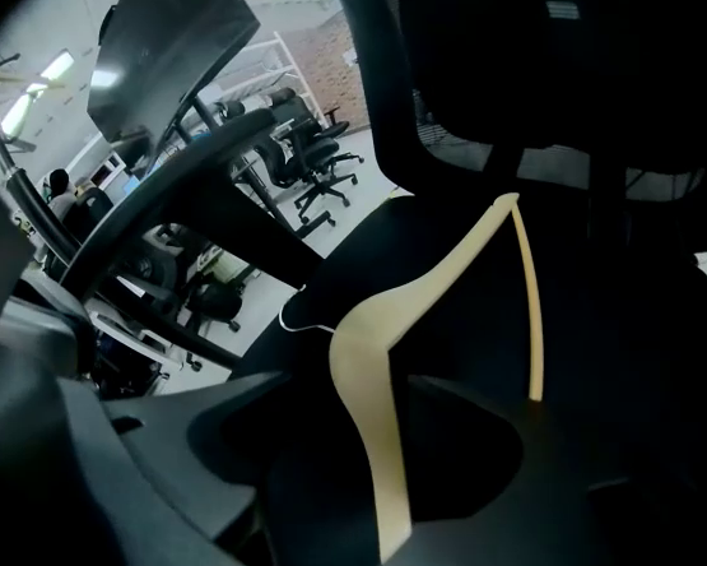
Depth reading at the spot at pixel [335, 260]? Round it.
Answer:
9 inches
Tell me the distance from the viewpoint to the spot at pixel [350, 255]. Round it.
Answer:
9 inches
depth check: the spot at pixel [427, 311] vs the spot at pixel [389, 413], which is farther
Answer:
The spot at pixel [427, 311]
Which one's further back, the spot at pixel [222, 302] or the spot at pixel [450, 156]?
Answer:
The spot at pixel [222, 302]
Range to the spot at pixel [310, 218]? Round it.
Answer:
58 inches
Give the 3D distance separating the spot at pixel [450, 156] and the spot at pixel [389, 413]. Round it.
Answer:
11 inches
